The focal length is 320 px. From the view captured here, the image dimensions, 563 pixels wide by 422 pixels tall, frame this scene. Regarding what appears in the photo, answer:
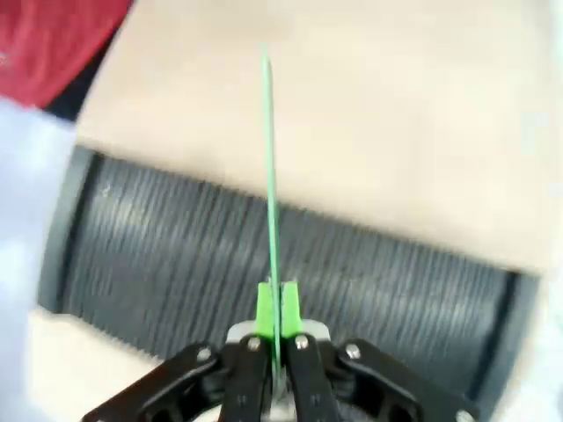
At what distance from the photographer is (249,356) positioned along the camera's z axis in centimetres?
9.8

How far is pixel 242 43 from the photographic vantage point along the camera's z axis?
32.1 cm

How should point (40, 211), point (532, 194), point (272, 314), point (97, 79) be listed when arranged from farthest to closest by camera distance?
point (40, 211) > point (97, 79) > point (532, 194) > point (272, 314)

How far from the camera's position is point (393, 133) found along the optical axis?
0.987ft

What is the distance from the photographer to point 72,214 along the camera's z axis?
0.885 feet

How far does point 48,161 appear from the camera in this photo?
1.149 meters

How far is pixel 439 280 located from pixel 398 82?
0.682 ft

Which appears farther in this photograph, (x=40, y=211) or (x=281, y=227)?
(x=40, y=211)

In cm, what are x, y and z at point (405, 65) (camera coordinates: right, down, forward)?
(13.8, -16.6, 30.7)

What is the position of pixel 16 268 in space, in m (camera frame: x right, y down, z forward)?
(-1.218, 0.243, 1.090)

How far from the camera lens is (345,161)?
11.84 inches

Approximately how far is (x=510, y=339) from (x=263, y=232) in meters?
0.255

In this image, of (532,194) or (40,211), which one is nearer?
(532,194)

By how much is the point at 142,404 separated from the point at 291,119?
282 millimetres

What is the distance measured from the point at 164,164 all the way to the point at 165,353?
0.615ft

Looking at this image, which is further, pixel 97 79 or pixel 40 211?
pixel 40 211

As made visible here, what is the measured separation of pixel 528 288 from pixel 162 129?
40.0 centimetres

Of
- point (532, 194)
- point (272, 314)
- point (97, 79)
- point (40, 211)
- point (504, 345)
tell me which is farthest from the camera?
point (40, 211)

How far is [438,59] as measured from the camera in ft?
1.003

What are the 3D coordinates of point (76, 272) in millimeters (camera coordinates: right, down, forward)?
(-211, 58, 278)

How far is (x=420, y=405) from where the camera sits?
0.075 metres

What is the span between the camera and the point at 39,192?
1.133 metres

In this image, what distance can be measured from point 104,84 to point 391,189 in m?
0.354
